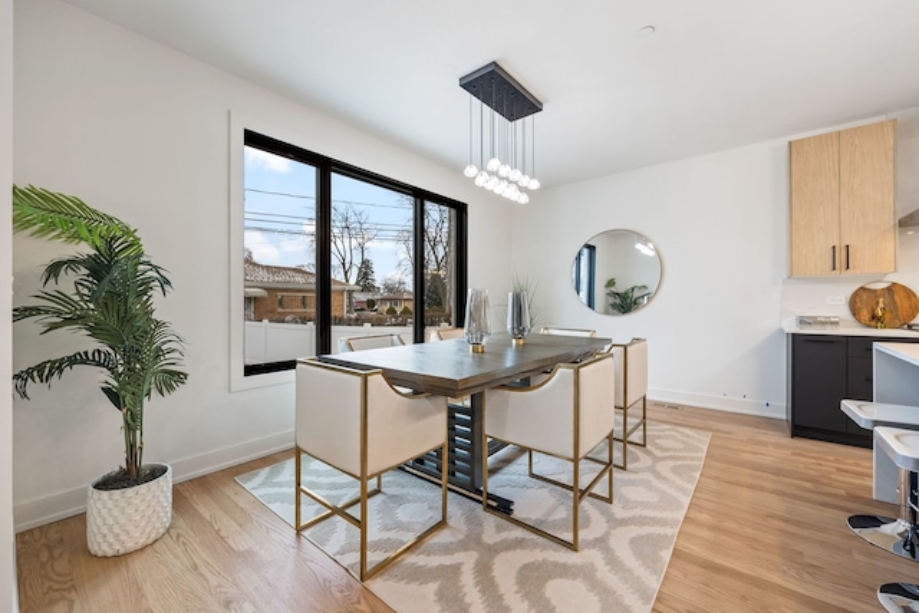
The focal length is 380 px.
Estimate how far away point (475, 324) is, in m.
2.277
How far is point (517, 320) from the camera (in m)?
2.582
